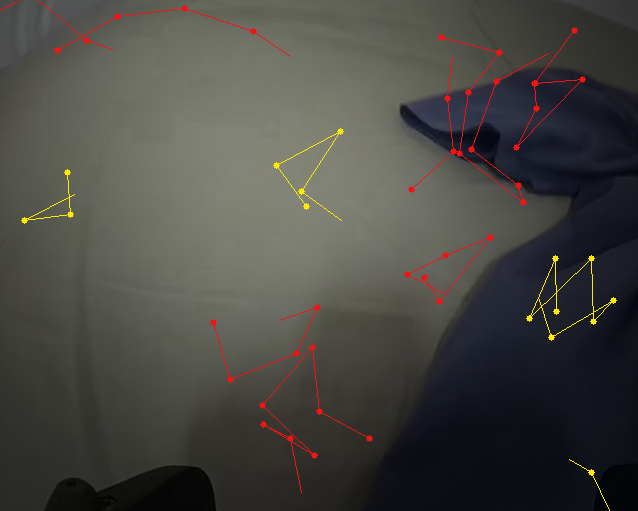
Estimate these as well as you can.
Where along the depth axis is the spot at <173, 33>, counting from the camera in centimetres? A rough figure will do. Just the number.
46
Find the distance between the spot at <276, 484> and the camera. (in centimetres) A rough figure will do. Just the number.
14
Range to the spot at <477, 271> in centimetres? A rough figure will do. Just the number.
20
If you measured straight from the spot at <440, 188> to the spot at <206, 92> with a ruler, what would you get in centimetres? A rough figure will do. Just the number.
24
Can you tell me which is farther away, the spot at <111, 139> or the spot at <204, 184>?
spot at <111, 139>
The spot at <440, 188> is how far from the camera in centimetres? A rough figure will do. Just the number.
23
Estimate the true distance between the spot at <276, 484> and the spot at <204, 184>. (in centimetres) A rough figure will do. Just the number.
19
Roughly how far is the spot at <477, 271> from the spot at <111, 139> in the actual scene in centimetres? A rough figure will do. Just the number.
32
